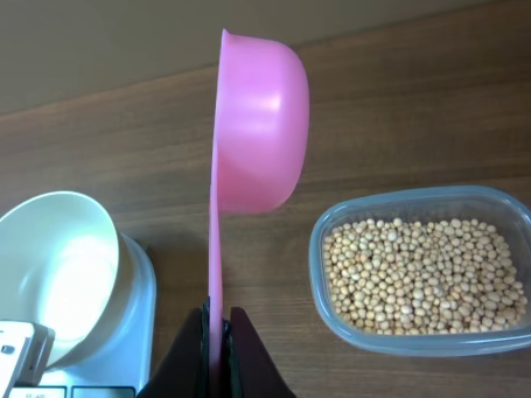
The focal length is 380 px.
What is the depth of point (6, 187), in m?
0.556
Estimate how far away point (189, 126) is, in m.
0.509
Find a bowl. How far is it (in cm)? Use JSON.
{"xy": [430, 204], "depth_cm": 30.2}
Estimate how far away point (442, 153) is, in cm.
38.6
